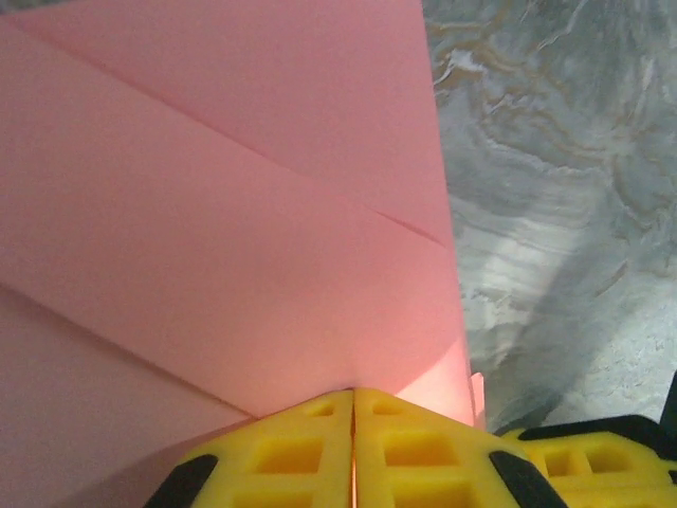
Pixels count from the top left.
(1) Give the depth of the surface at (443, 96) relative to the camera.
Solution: 8.5 centimetres
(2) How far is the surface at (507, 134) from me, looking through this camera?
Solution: 9.9 centimetres
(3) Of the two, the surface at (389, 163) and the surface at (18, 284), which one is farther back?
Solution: the surface at (389, 163)
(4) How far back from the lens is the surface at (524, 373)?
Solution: 13.6 centimetres
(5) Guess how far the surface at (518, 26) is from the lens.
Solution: 9.1 centimetres
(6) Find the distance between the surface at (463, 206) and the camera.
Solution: 9.7 centimetres
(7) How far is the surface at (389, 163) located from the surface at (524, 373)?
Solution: 9.4 centimetres
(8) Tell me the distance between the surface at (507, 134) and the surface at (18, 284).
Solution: 9.9 centimetres
